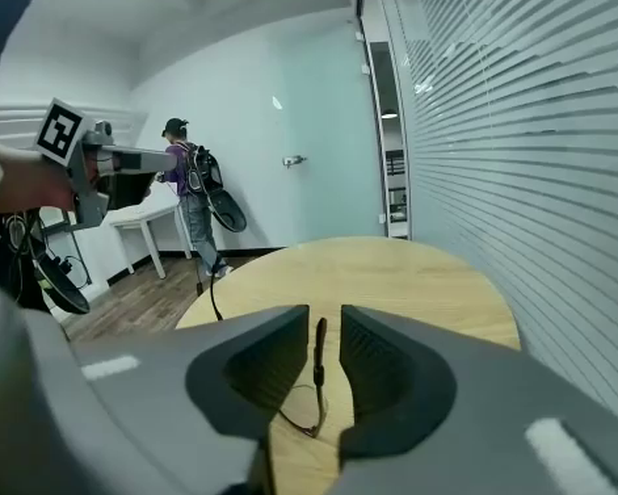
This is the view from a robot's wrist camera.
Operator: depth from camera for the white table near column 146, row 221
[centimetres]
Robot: 185.2 centimeters
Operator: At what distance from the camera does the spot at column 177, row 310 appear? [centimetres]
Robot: 152.3 centimeters
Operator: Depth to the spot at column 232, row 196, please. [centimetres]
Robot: 203.3 centimeters
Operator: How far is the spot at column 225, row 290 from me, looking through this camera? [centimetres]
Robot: 44.4 centimeters
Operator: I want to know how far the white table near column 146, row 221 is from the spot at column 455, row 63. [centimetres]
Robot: 266.2 centimeters
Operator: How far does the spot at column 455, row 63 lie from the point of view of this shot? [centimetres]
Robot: 27.5 centimeters
